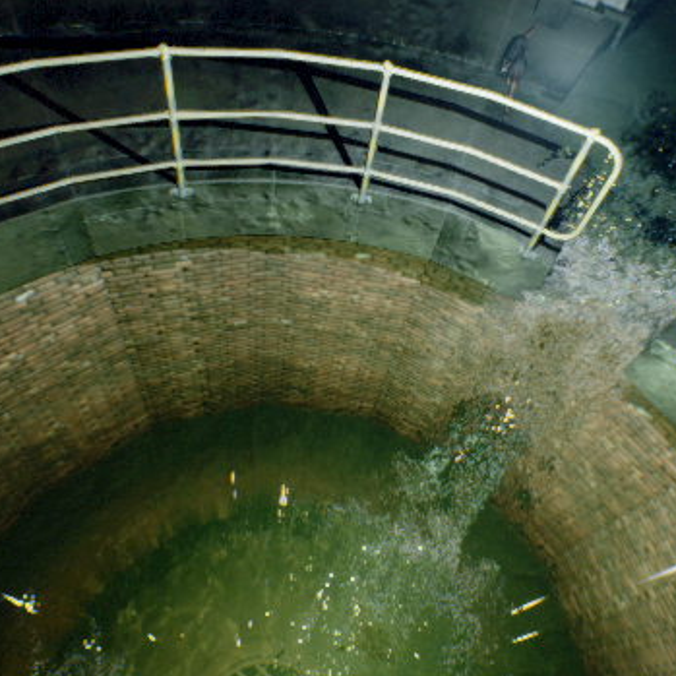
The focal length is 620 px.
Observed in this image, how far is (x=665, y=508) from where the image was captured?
5967mm

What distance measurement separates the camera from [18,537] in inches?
342

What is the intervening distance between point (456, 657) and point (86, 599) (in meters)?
7.12

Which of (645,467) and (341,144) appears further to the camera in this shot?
(645,467)

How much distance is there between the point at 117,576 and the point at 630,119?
1233 centimetres

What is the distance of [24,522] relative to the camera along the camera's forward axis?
8.61 meters

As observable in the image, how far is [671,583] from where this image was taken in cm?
613

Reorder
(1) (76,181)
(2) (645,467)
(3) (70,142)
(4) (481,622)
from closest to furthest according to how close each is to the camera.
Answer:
1. (1) (76,181)
2. (3) (70,142)
3. (2) (645,467)
4. (4) (481,622)

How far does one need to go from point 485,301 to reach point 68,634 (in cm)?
1064

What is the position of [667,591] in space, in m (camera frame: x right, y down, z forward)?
(3.27, 2.47, 6.22)

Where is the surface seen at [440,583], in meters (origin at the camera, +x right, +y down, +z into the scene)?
(2.04, 4.65, 12.52)

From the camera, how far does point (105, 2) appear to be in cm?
565

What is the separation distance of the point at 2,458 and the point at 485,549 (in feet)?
22.4

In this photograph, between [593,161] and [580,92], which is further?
[580,92]

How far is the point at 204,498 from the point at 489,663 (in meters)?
5.90

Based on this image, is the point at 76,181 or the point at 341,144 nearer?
the point at 76,181

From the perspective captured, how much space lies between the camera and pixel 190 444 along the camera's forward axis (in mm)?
10037

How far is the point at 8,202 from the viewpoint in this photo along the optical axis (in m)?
4.56

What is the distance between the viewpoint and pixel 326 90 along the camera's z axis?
18.3 ft

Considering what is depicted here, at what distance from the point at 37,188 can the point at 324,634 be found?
39.2 feet

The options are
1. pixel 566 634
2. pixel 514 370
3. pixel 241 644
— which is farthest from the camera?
pixel 241 644

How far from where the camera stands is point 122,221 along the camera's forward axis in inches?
196

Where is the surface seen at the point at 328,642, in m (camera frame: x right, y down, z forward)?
(-0.12, 6.15, 13.73)
